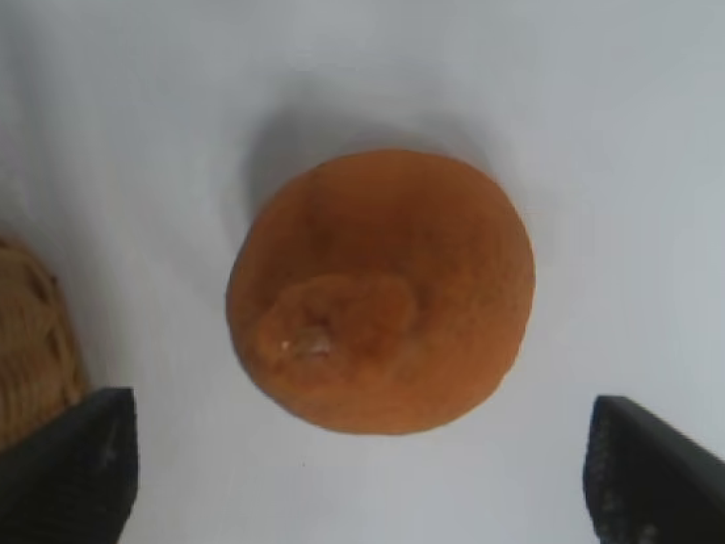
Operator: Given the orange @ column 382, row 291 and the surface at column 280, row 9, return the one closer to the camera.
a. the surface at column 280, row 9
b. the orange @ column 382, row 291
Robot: b
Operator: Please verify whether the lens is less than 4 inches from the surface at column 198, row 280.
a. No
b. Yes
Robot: a
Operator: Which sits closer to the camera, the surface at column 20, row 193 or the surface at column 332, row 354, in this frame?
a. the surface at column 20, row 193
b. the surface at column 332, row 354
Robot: b
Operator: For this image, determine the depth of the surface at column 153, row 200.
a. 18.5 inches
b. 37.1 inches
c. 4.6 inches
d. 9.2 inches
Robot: d
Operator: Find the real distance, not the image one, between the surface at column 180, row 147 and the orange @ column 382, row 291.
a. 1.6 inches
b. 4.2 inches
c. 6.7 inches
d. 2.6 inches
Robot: b
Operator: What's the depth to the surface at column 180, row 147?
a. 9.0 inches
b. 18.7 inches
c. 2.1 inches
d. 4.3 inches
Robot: a
